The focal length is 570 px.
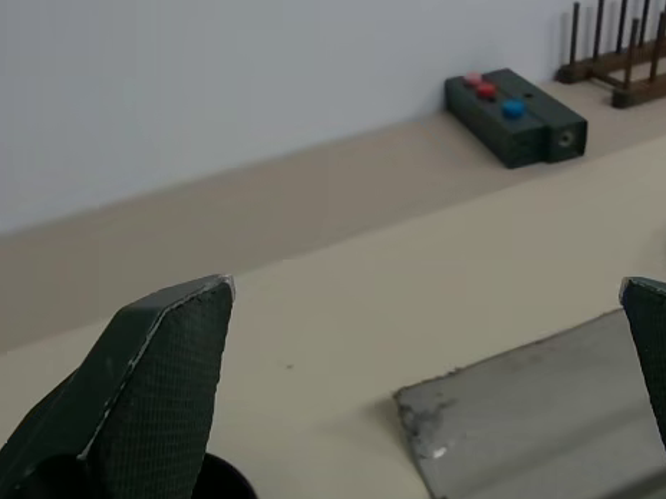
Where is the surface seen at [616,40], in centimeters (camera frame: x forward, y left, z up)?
(71.5, -37.7, 27.8)

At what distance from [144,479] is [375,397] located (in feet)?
0.912

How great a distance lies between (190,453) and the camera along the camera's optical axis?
8.5cm

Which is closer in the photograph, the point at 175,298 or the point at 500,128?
the point at 175,298

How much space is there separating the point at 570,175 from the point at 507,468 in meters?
0.326

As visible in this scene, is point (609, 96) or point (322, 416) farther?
point (609, 96)

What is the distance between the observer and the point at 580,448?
28.9 centimetres

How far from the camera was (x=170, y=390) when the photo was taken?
79 mm

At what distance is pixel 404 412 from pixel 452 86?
46.1cm

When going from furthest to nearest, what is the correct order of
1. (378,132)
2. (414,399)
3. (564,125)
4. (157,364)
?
(378,132)
(564,125)
(414,399)
(157,364)

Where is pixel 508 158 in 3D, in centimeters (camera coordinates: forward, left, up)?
(54.7, -17.4, 9.0)

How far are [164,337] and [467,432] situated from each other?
0.869 feet

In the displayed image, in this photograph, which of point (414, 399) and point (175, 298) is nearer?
point (175, 298)

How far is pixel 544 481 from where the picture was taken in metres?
0.278

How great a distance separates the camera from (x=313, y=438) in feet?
1.055

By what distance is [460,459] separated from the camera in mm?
295

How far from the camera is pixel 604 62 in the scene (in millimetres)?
699

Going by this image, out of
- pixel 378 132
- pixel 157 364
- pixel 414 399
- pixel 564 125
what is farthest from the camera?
pixel 378 132

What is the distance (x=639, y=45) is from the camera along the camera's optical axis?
0.713 m

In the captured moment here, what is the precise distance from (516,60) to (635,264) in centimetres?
38.1

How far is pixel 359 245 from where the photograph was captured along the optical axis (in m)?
0.470

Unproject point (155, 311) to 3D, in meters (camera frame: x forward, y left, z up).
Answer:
(0.080, 0.024, -0.009)

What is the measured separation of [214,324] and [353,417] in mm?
249
